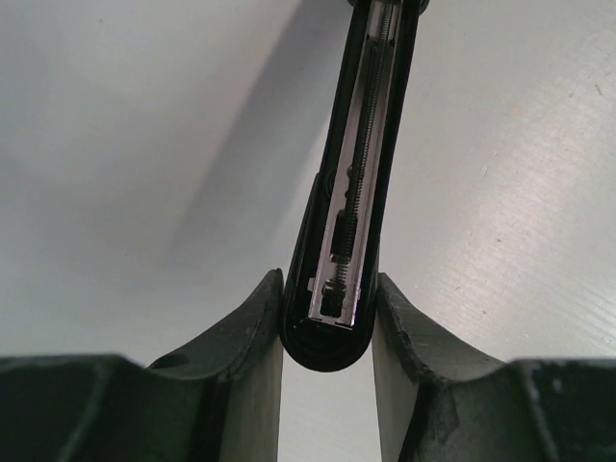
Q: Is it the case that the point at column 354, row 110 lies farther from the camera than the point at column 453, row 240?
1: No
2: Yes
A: 1
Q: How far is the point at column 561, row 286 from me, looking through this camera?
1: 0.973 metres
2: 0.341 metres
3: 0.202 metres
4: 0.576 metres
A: 3
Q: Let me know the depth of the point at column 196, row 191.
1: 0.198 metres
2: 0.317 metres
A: 1
